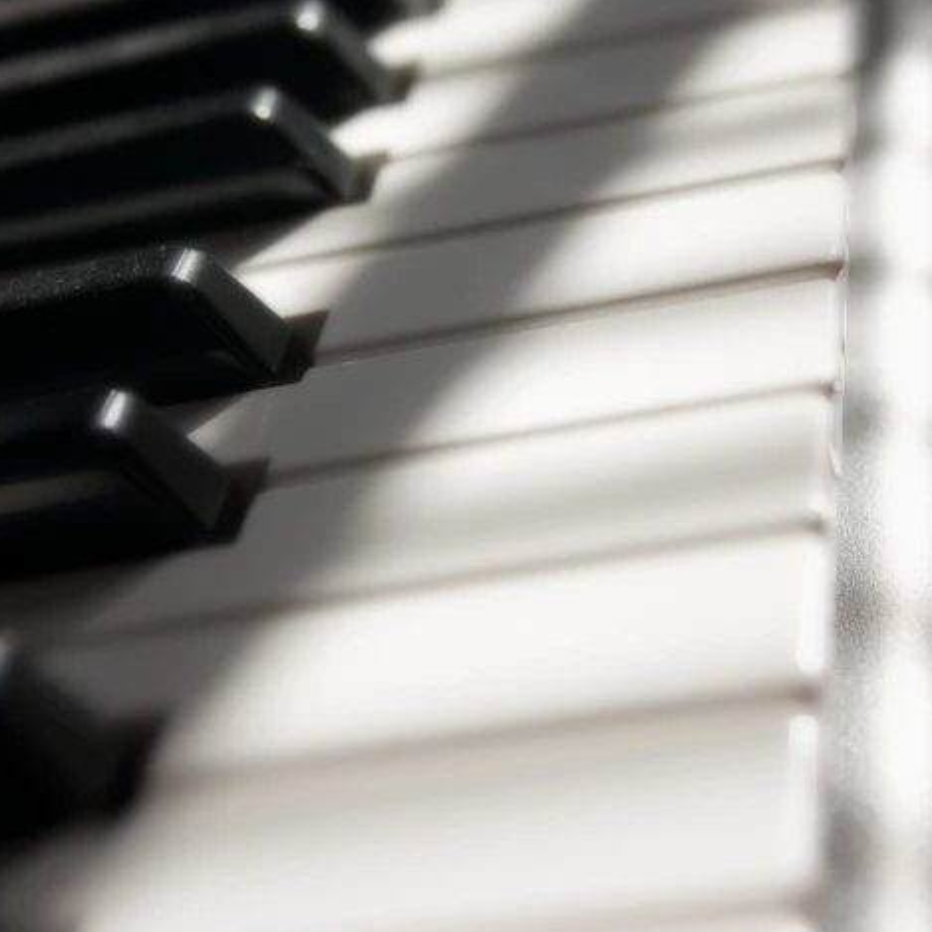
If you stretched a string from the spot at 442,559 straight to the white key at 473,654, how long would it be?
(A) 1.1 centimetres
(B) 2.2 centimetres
A

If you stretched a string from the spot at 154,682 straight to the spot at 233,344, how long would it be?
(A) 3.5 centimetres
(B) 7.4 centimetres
A

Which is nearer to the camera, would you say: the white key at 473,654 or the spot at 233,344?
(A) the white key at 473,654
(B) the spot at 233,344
A

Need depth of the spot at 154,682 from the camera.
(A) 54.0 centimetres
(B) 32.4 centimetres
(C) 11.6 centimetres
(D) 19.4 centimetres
D

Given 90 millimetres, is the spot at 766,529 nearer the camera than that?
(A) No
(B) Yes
A

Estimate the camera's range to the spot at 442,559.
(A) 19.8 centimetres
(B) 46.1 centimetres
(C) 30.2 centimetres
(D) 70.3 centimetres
A

